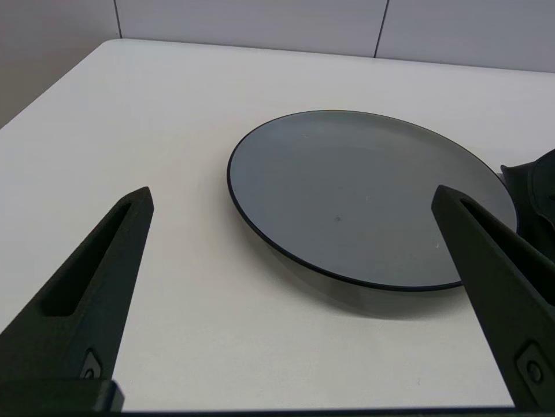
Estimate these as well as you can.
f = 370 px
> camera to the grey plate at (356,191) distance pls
About 0.315 meters.
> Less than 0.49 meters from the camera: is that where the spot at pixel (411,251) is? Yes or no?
Yes.
